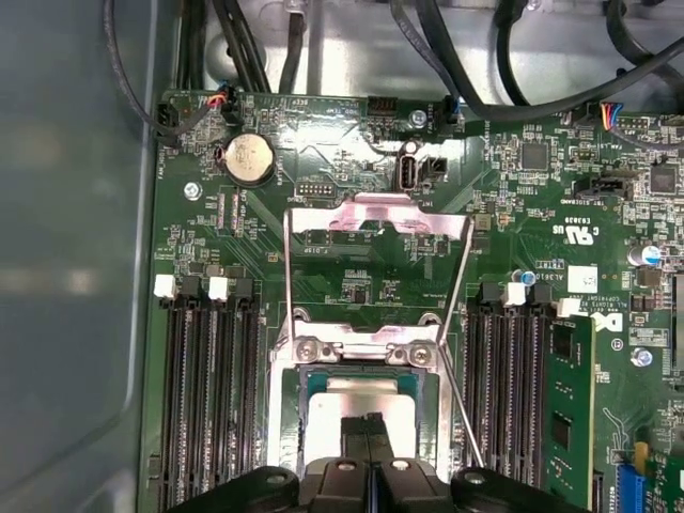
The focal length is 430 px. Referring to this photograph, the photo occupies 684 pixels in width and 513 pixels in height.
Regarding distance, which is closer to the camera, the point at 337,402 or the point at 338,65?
the point at 337,402

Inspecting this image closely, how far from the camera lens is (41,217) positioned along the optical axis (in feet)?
0.371

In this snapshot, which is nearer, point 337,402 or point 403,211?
point 403,211

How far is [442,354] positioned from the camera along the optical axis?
0.580 ft

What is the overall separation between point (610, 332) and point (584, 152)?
0.261ft

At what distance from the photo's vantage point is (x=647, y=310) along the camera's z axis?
0.181m

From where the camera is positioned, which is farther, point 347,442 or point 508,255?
point 508,255

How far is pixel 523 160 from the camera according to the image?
0.184m

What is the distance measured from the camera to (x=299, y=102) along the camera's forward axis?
7.18 inches

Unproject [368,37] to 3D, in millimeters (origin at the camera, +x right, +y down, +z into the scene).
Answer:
(13, -105, 198)

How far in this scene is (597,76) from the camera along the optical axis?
7.86 inches

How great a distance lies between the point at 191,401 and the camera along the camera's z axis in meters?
0.172

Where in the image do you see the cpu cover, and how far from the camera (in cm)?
(374, 214), 13.7 cm

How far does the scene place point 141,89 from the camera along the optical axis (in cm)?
16.8

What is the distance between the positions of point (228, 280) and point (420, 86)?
125 mm

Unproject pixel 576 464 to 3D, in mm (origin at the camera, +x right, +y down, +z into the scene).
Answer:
(86, 74, 152)

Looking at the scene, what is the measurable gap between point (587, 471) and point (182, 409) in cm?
15.4

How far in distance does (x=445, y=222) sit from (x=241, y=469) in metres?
0.128
